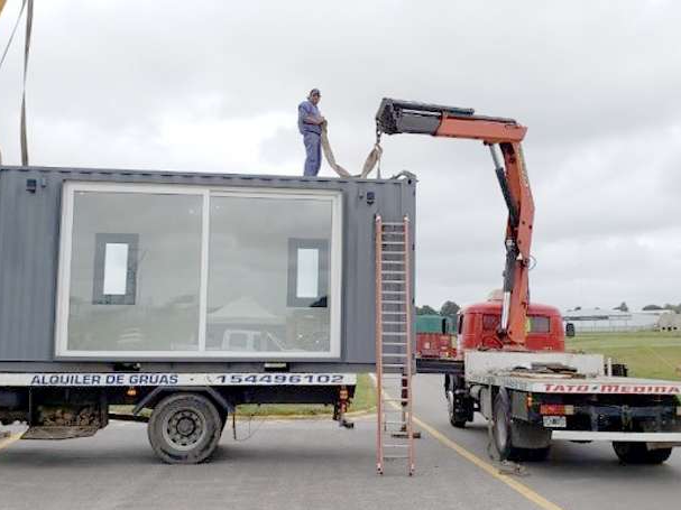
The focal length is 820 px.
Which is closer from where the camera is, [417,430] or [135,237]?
[135,237]

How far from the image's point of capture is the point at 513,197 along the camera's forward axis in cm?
1437

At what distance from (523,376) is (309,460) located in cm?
303

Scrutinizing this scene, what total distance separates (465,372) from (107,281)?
18.8 feet

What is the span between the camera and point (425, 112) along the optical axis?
13.5 metres

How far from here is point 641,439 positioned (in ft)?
30.6

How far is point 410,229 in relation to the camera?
1075 centimetres

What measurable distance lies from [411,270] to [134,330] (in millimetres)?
3623

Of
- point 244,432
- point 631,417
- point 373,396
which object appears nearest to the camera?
point 631,417

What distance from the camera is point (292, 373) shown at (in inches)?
416

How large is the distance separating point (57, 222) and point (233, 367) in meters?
2.89

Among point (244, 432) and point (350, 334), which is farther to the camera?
point (244, 432)

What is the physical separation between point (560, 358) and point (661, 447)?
8.14ft

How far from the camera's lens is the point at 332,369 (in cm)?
1064

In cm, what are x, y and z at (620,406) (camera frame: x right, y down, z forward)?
(324, 175, 954)

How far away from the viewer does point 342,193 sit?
10859 mm

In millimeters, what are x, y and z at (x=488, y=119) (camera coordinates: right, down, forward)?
(2503, -2294, 13938)

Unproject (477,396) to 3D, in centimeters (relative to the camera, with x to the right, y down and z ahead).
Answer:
(210, 217, 1264)

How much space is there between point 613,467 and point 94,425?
21.7 ft

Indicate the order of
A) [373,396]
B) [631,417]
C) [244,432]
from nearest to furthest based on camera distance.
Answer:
[631,417], [244,432], [373,396]

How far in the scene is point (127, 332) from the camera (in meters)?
10.5

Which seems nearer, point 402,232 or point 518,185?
point 402,232

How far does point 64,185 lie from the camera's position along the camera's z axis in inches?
413
